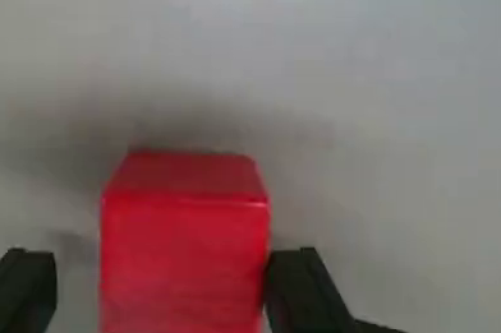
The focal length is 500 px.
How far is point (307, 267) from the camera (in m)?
0.133
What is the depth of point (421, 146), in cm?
18.4
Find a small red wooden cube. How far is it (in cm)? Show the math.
Pixel: (184, 246)
Opposite edges: (99, 244), (269, 252)
Size in the image = sqrt((269 - 99)^2 + (252 - 244)^2) = 170 px
Physical size: about 4.7 cm
Distance from the camera = focal length * physical size / size in the image = 500 * 4.7 / 170 = 13.8 cm
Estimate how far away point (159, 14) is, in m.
0.180
